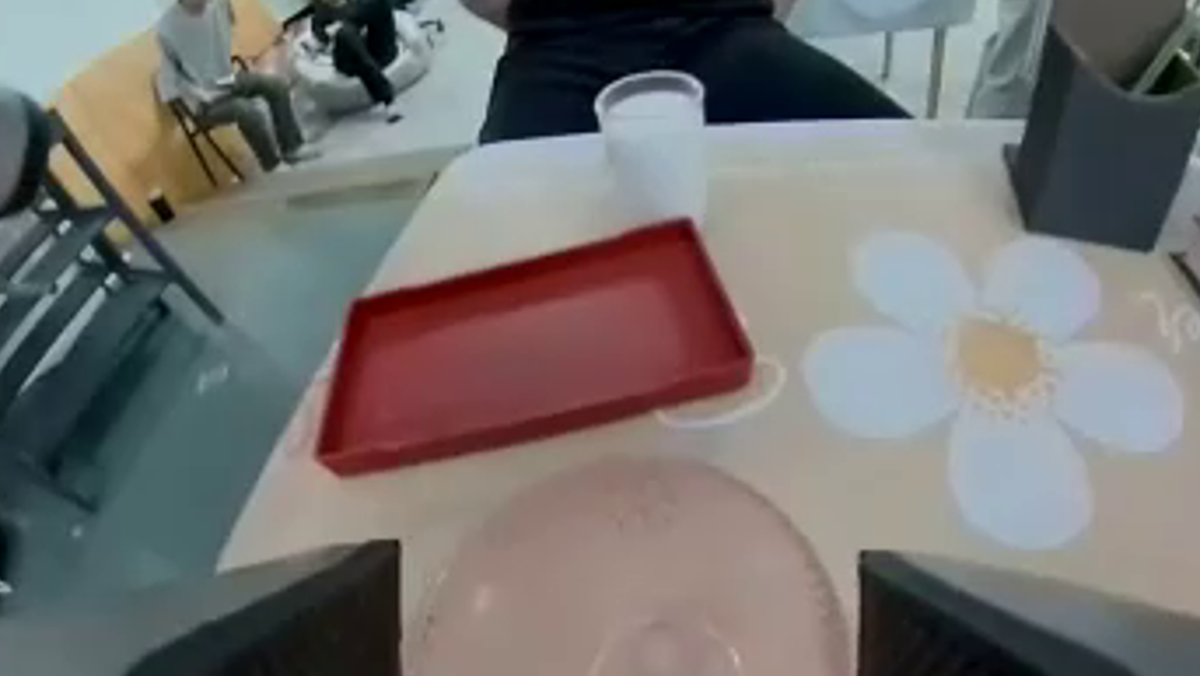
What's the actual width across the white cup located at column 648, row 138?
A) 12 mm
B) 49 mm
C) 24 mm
B
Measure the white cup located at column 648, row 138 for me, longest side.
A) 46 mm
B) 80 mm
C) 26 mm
B
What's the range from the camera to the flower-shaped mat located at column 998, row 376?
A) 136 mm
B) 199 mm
B
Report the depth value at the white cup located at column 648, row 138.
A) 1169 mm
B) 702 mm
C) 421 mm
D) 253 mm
D
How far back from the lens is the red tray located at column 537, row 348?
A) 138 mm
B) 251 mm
B
